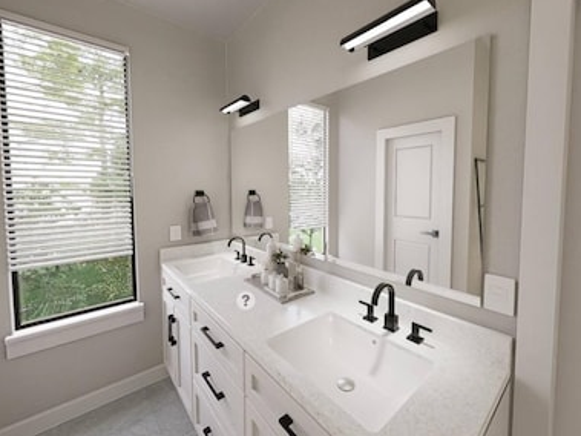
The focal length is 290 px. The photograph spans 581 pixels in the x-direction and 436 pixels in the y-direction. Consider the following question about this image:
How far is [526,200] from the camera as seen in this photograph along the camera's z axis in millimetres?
792

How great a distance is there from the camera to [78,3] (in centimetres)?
200

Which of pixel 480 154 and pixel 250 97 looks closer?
pixel 480 154

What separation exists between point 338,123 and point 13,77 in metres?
1.93

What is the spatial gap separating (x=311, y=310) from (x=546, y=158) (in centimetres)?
111

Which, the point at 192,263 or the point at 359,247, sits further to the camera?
the point at 192,263

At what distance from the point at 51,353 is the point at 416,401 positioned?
7.58 ft

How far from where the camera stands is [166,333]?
2443mm

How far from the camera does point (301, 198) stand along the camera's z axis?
1789mm

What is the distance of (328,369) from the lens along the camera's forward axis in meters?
1.23

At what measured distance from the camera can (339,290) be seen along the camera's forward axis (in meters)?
1.51

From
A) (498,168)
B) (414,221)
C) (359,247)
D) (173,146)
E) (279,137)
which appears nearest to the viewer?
(498,168)

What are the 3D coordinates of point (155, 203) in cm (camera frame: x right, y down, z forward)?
(-98, -13, 238)

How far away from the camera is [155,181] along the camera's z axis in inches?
92.9

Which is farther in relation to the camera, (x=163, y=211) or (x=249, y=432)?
(x=163, y=211)

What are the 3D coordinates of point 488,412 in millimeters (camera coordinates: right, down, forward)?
(541, 517, 739)

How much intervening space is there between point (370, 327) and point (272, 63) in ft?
5.73

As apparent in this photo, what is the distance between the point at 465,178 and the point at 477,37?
483 millimetres

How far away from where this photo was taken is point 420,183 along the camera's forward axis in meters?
1.10

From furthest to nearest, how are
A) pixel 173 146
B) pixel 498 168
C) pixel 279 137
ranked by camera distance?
pixel 173 146
pixel 279 137
pixel 498 168

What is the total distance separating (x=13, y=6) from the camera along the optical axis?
6.05ft

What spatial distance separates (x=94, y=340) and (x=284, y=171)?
1.76m

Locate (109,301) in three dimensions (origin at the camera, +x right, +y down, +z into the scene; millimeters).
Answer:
(-1270, 591, 2388)
